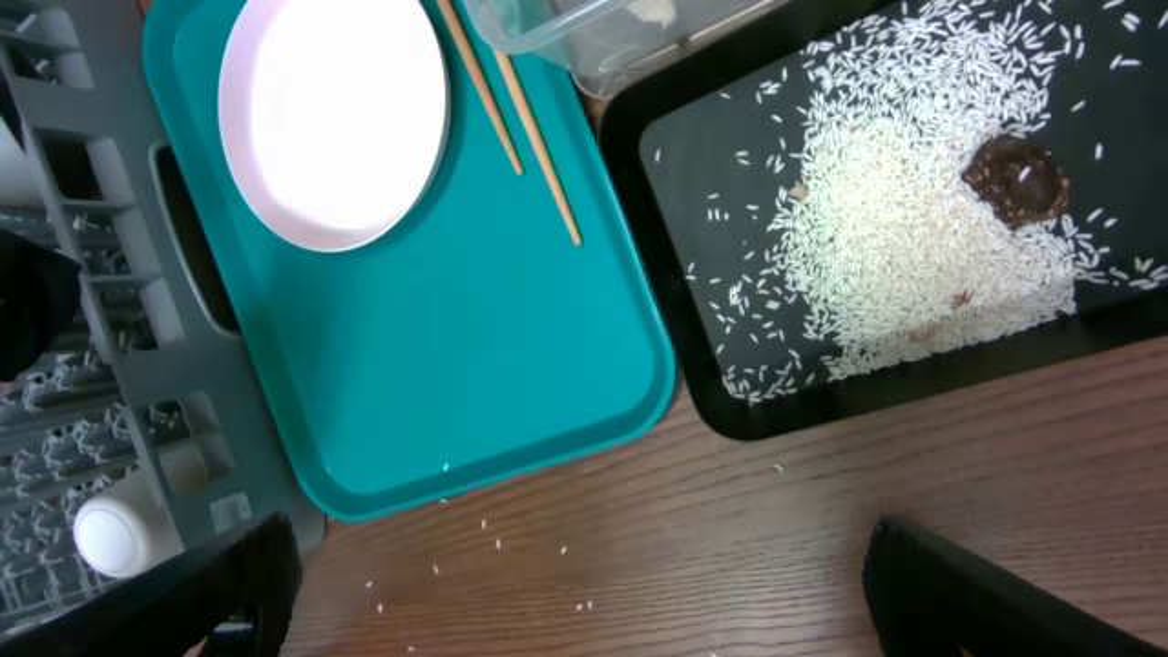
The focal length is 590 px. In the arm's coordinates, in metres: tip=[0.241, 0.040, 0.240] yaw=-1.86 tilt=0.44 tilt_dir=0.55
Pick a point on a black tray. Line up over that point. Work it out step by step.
Black tray: at (736, 318)
Going straight down, the gripper lands at: (732, 331)
Offset right in the image ≈ 0.002 m
Offset up in the image ≈ 0.008 m
Image right, in the arm's axes = (cos(yaw), sin(yaw)) = (cos(-1.86), sin(-1.86)) = (-0.285, -0.958)
Image up, in the arm's axes = (-sin(yaw), cos(yaw)) = (0.958, -0.285)
Move = offset right × image right + offset up × image up = 0.002 × (-0.285, -0.958) + 0.008 × (0.958, -0.285) = (0.007, -0.004) m
Target = tip + move = (0.241, 0.040) + (0.007, -0.004) = (0.248, 0.036) m
Length of the move = √(0.007² + (-0.004)²) = 0.008 m
Lined up already (within 0.02 m)? 0.008 < 0.02, so yes
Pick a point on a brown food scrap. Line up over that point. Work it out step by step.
Brown food scrap: at (1021, 176)
Going straight down, the gripper lands at: (732, 331)
Offset right in the image ≈ 0.126 m
Offset up in the image ≈ 0.079 m
Image right, in the arm's axes = (cos(yaw), sin(yaw)) = (cos(-1.86), sin(-1.86)) = (-0.285, -0.958)
Image up, in the arm's axes = (-sin(yaw), cos(yaw)) = (0.958, -0.285)
Move = offset right × image right + offset up × image up = 0.126 × (-0.285, -0.958) + 0.079 × (0.958, -0.285) = (0.040, -0.143) m
Target = tip + move = (0.241, 0.040) + (0.040, -0.143) = (0.281, -0.103) m
Length of the move = √(0.040² + (-0.143)²) = 0.148 m
Lined up already (within 0.02 m)? 0.148 ≥ 0.02, so no
